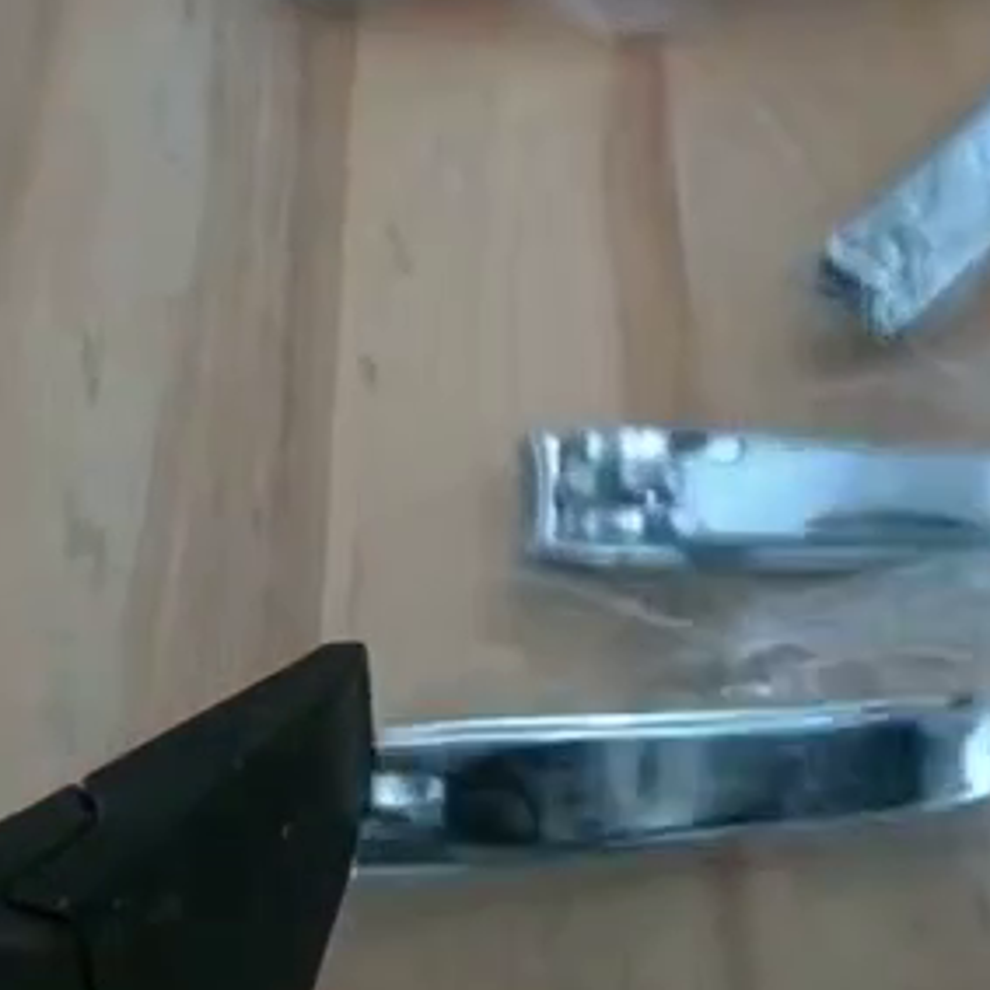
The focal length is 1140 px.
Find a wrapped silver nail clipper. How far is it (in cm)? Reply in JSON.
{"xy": [666, 778], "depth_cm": 11.2}
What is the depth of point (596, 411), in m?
0.136
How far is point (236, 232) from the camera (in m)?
0.146
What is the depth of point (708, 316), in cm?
14.3
